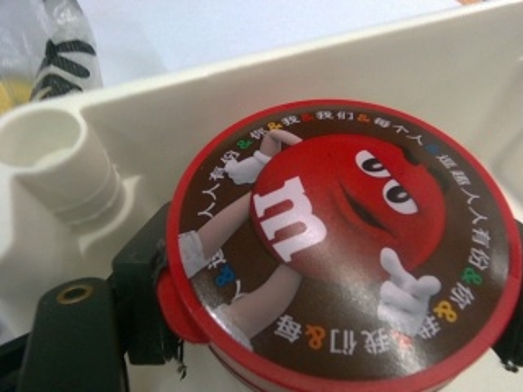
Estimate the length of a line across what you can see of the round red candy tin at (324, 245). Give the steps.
True size ≈ 5.9 cm
Endpoints: (167, 245), (520, 245)
Size in pixels = 520 - 167 = 353 px
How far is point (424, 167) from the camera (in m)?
0.07
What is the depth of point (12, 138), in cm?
6.9
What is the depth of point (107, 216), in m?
0.08
